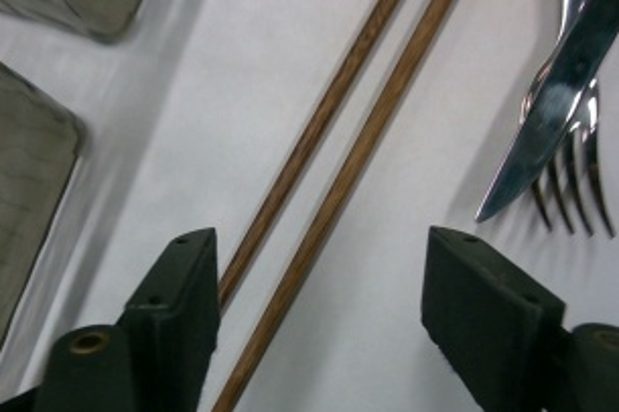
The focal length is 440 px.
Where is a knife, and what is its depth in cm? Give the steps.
Pixel: (585, 41)
Endpoints: (536, 92), (574, 112)
Size in pixels = √((574 − 536)² + (112 − 92)²) = 43 px
Physical size ≈ 1.4 cm
Depth = focal length × physical size ÷ size in pixels = 440 × 1.4 ÷ 43 = 14.3 cm
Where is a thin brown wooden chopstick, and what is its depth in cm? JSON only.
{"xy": [331, 208], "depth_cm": 15.0}
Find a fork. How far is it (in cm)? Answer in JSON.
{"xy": [581, 139], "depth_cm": 14.3}
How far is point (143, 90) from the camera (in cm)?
16.8
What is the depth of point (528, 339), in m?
0.071
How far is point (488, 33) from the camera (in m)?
0.154
